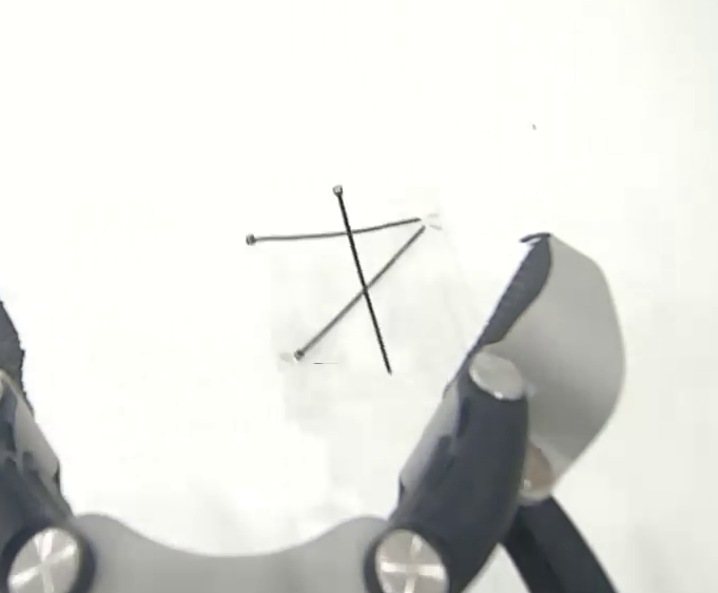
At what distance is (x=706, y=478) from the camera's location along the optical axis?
24.6cm

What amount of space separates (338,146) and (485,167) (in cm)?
8.1

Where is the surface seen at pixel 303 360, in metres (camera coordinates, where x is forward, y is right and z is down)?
(0.263, -0.032, 0.034)

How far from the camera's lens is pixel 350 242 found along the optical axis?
270mm

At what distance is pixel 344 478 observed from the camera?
9.88 inches

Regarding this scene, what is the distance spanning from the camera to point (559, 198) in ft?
0.884

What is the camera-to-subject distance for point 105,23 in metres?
0.315

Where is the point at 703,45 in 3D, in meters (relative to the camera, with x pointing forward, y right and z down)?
(0.278, 0.168, -0.129)

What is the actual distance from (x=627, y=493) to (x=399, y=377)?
102mm

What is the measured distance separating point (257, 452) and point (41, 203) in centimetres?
23.0

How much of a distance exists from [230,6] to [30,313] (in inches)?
10.11

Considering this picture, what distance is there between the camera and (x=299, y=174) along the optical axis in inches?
11.15

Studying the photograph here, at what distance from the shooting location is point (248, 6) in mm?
306

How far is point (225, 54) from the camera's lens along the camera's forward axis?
0.301 meters

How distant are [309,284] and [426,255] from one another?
6.4 cm

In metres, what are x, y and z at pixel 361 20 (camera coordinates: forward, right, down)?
(0.297, 0.001, -0.177)

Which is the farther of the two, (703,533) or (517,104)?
(517,104)

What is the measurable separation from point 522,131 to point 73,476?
0.321 meters

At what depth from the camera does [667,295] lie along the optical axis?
0.847ft
